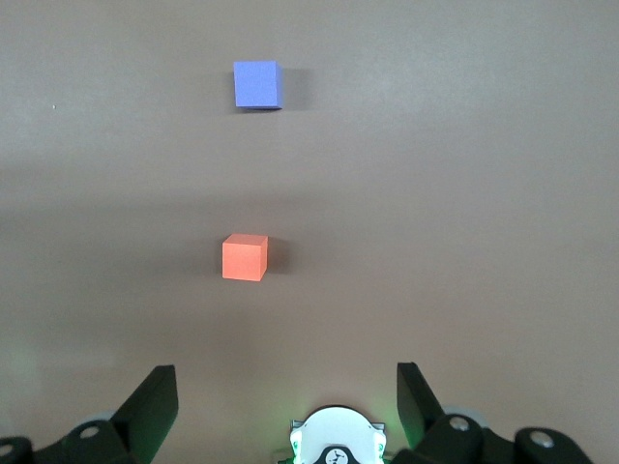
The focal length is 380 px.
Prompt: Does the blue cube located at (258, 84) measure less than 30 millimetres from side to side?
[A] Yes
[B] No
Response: B

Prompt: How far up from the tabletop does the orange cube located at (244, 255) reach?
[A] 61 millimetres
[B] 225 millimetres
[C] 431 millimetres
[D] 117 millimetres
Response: A

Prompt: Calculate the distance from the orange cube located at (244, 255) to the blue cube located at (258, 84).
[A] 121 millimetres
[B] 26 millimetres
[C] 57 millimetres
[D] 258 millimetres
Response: D

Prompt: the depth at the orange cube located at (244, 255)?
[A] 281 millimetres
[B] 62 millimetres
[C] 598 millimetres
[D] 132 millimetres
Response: C

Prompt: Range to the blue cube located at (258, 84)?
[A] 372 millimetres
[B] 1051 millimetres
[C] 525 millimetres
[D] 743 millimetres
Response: C

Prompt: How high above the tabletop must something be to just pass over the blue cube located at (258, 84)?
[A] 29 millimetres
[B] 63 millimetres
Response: B

